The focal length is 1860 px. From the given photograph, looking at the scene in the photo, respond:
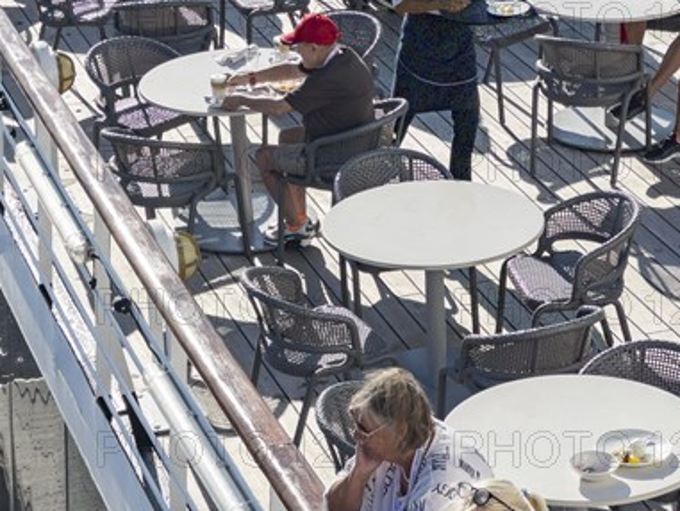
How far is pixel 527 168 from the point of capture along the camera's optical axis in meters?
9.64

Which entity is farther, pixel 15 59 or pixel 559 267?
pixel 559 267

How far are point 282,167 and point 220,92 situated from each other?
0.46 m

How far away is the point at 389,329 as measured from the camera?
319 inches

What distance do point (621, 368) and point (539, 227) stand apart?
0.91m

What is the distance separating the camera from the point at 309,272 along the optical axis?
8.59 meters

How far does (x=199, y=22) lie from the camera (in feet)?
33.5

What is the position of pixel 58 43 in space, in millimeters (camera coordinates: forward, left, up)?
(11328, 1729, 1298)

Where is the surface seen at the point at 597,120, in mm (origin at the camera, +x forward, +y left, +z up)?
(10177, -1401, 735)

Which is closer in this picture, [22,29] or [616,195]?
[616,195]

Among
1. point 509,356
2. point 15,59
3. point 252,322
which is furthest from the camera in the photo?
point 252,322

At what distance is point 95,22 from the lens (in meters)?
10.6

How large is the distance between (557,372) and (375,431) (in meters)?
2.44

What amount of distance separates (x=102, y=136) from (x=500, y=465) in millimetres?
3585

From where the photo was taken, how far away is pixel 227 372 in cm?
386

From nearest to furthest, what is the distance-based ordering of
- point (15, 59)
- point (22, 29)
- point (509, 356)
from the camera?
1. point (15, 59)
2. point (509, 356)
3. point (22, 29)

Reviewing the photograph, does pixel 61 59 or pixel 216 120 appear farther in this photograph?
pixel 216 120

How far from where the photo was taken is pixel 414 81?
8997 millimetres

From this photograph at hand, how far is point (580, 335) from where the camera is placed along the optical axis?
665cm

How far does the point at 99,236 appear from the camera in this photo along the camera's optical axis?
471 cm

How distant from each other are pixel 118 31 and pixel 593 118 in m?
2.68

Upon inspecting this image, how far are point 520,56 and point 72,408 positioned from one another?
6.43 m

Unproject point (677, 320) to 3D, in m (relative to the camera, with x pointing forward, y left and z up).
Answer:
(8.13, -1.47, -0.28)
